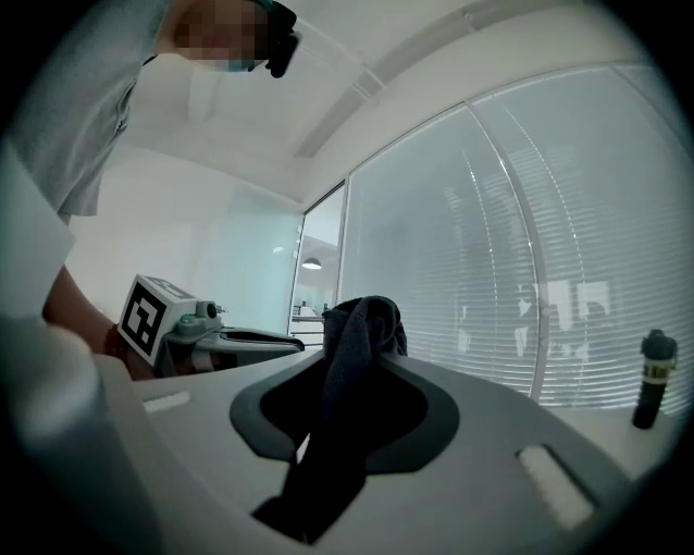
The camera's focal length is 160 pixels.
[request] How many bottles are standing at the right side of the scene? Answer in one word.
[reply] One
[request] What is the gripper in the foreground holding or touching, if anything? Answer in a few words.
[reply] A dark piece of fabric
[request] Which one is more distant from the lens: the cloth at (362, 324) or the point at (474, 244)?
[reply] The more distant is the point at (474, 244).
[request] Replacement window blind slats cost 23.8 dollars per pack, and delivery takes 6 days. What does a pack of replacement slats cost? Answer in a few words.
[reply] 23.8 dollars
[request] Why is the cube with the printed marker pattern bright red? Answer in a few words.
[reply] It isn't red; it's white and black.
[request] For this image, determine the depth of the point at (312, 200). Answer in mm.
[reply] Its depth is about 1820 mm.
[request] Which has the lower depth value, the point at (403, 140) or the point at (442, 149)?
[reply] The point at (442, 149) is the nearer one.
